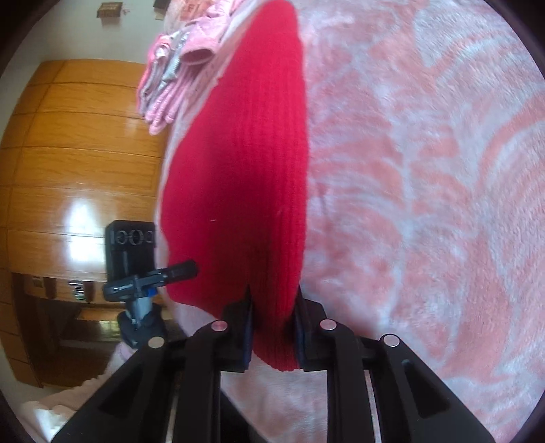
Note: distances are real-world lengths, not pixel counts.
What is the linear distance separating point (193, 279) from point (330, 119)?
7.21 inches

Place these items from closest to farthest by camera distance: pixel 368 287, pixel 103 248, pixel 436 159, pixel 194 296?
pixel 436 159 → pixel 368 287 → pixel 194 296 → pixel 103 248

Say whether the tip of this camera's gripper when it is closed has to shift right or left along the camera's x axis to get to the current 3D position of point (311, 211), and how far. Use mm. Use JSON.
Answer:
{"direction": "right", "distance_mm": 21}

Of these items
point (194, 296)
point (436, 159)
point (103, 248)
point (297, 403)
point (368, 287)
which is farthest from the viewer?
point (103, 248)

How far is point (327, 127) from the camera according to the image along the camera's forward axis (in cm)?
10.8

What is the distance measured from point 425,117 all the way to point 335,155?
0.177ft

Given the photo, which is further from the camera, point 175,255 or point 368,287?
point 175,255

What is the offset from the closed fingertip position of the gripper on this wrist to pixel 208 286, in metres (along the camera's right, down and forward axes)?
(-0.058, 0.011, 0.044)

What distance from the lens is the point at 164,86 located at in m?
0.52

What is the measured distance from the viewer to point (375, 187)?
86 mm

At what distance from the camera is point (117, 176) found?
4.704ft

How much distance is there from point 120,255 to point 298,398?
24.4cm

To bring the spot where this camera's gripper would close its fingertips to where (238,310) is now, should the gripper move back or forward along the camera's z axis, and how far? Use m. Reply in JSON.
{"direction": "back", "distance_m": 0.037}

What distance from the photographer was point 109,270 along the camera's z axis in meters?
0.20

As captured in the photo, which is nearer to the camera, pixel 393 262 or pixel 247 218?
pixel 393 262

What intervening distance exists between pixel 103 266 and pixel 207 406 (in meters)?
1.97

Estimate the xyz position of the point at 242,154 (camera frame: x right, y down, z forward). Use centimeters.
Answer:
(-1.6, -4.2, 10.7)

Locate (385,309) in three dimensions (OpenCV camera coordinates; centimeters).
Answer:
(4.9, 3.4, 7.7)

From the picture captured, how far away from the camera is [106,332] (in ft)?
8.63

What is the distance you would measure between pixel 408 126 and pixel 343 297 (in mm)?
87

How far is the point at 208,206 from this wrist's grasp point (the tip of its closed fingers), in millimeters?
80

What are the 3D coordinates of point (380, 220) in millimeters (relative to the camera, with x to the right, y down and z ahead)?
(47, -5, 83)

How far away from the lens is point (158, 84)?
51.8cm

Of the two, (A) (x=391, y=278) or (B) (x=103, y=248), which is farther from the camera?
(B) (x=103, y=248)

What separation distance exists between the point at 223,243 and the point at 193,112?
0.45m

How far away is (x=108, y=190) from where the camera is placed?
54.50 inches

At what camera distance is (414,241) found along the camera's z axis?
0.231 ft
